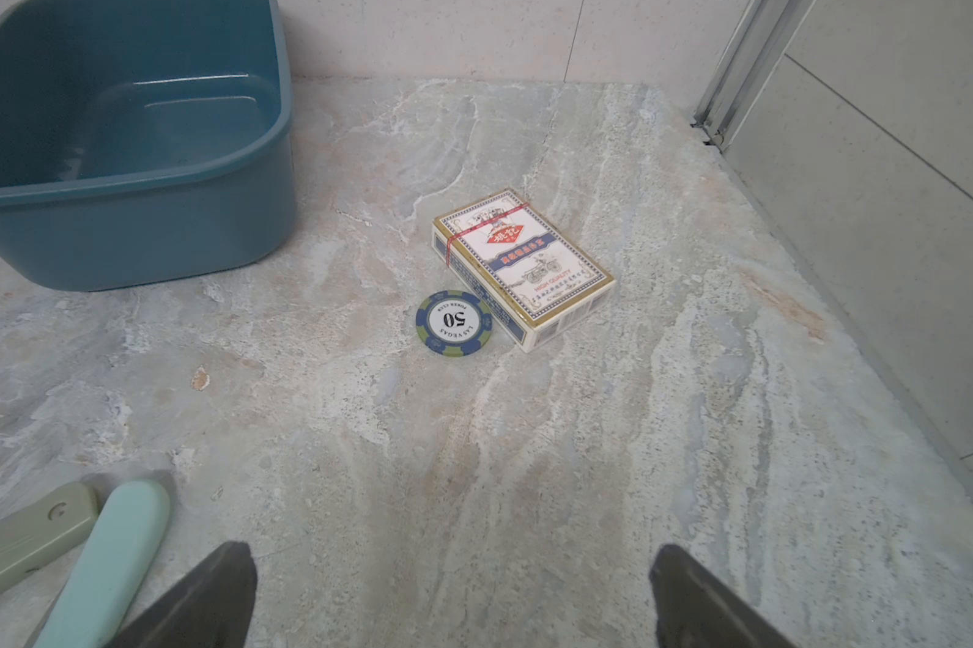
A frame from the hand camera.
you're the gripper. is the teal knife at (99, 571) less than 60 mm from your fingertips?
No.
